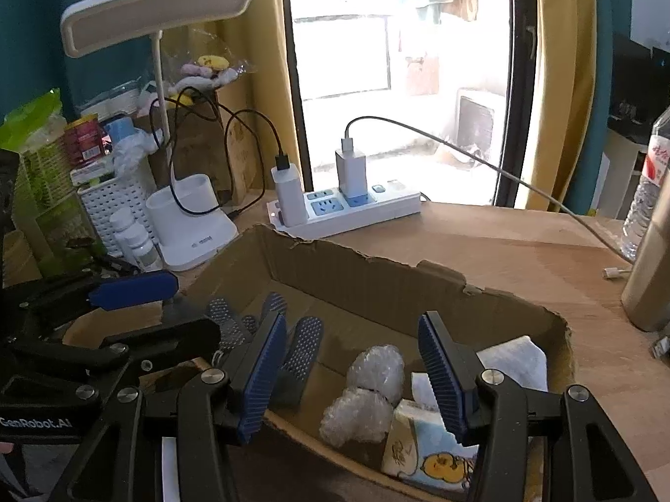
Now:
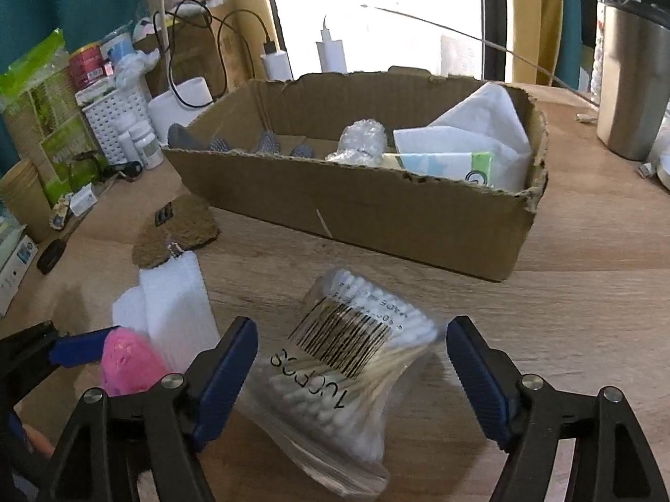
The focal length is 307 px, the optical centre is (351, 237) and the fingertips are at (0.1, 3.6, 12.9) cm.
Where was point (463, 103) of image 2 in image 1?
[494, 359]
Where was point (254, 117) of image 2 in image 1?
[259, 265]
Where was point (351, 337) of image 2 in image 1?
out of view
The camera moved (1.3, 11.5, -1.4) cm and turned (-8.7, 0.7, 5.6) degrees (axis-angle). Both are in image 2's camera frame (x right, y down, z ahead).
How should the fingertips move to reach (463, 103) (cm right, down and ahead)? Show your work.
In image 1: (494, 359)
Lens distortion: too large to triangulate
Depth ≈ 16.4 cm
Right of the camera ≈ 6.8 cm
Down from the camera ≈ -8.1 cm
From the fingertips = (right, down, depth) − fingertips = (6.8, -8.1, 16.4) − (0.1, 3.6, 12.9) = (6.7, -11.7, 3.5) cm
If I closed now, would that point be between the fingertips? no
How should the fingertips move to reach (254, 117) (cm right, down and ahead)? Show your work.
In image 1: (259, 265)
Lens distortion: too large to triangulate
Depth ≈ 28.8 cm
Right of the camera ≈ -10.0 cm
Down from the camera ≈ -12.4 cm
From the fingertips = (right, down, depth) − fingertips = (-10.0, -12.4, 28.8) − (0.1, 3.6, 12.9) = (-10.1, -16.0, 15.9) cm
If I closed now, would that point be between the fingertips? no
